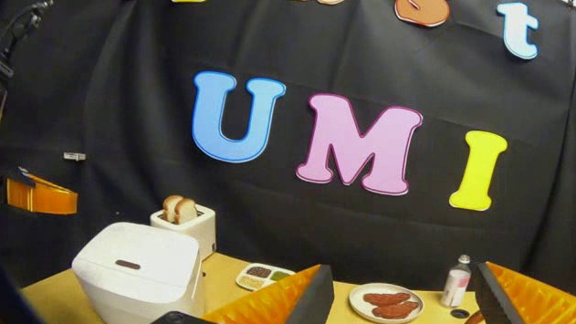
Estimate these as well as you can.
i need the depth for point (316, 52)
36 inches

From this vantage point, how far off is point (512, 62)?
31 inches

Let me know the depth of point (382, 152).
35 inches

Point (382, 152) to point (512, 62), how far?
25 inches

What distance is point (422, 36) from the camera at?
34 inches

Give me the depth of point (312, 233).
38 inches

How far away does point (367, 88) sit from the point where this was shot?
35 inches

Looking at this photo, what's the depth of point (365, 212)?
36 inches

